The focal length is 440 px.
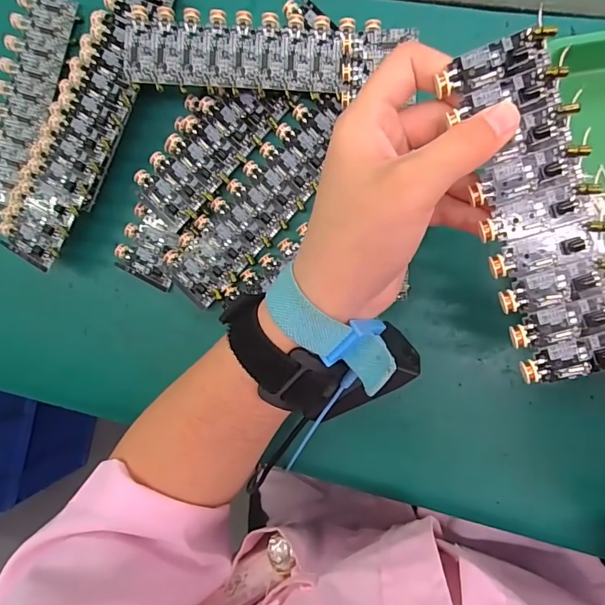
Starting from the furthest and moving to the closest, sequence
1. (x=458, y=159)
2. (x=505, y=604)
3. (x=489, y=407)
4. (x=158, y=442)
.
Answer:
(x=489, y=407) > (x=158, y=442) > (x=505, y=604) > (x=458, y=159)

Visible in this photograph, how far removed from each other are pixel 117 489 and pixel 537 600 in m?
0.24

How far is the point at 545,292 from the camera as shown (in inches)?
7.15

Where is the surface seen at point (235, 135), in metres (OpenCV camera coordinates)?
(-0.043, -0.106, 0.279)

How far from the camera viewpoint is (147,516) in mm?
227

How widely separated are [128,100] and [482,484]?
322 mm

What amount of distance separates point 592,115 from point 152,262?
284 mm

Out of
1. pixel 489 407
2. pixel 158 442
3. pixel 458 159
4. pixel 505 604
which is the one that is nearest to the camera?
pixel 458 159

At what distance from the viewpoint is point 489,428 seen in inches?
10.58

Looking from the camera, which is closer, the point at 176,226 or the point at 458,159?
the point at 458,159

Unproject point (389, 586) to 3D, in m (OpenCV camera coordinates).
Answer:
(0.039, 0.127, 0.198)

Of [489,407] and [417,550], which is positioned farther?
[489,407]

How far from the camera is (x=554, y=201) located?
17.7cm

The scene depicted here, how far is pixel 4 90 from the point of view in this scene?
0.999ft

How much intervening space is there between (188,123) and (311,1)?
10.7 centimetres

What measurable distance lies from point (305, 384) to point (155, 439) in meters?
0.10

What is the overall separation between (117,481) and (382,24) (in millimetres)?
301

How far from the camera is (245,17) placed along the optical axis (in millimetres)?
260

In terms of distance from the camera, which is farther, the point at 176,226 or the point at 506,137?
the point at 176,226

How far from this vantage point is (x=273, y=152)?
0.28m

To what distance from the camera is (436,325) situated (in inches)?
10.69

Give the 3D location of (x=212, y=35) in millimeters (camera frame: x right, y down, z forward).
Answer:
(-54, -160, 262)

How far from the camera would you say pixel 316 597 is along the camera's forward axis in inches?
7.98
